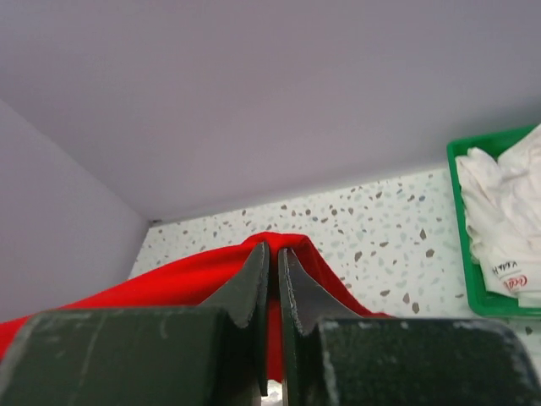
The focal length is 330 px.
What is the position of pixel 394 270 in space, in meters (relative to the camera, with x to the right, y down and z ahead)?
(0.229, 0.121, 0.650)

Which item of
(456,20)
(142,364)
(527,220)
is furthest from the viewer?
(527,220)

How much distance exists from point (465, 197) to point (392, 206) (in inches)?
6.15

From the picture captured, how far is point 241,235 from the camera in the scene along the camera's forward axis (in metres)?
0.897

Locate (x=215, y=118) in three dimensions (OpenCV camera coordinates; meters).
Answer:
(-0.141, -0.203, 0.756)

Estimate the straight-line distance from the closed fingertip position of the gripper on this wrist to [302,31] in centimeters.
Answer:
53.9

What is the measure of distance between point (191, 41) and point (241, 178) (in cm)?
37.6

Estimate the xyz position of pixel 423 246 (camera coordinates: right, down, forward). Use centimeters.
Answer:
(28.8, 7.5, 65.0)

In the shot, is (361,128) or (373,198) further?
(373,198)

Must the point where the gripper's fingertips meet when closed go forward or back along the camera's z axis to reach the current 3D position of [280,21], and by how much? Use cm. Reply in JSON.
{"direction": "forward", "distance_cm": 41.9}

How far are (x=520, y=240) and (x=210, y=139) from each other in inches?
26.20

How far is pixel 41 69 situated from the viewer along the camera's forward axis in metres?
0.718

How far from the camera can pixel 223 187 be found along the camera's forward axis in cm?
94.9

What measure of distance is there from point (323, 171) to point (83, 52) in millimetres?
584

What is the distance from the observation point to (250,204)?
957 mm

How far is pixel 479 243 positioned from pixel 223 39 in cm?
58.6

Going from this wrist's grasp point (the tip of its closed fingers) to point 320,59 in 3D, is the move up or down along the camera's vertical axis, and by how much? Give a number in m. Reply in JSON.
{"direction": "up", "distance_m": 0.292}

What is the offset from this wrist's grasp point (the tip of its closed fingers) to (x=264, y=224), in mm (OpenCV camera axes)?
(-33, 25, 735)

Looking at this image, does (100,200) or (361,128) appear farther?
(100,200)

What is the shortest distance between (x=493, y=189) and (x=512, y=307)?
0.713 feet

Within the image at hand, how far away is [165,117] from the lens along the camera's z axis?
0.772 metres

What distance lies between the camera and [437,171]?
2.430 feet

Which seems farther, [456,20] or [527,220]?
[527,220]

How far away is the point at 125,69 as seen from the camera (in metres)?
0.686

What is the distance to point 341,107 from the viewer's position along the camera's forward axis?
2.253ft

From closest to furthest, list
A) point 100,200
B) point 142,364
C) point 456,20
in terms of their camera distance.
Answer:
1. point 142,364
2. point 456,20
3. point 100,200

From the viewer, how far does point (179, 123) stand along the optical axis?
2.558 feet
